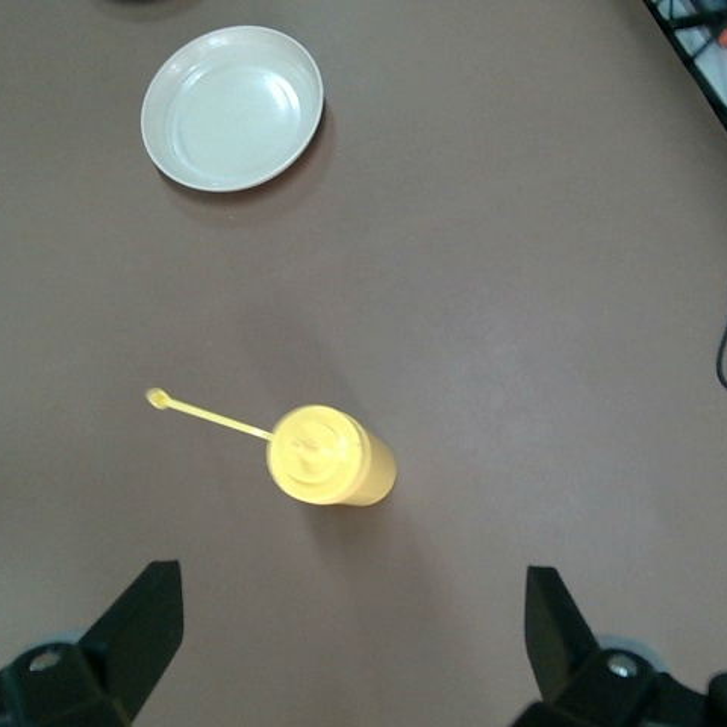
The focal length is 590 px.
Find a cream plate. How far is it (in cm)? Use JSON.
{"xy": [234, 105], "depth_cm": 63.3}
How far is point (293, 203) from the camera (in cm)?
60.3
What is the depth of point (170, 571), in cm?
14.5
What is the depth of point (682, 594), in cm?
47.9
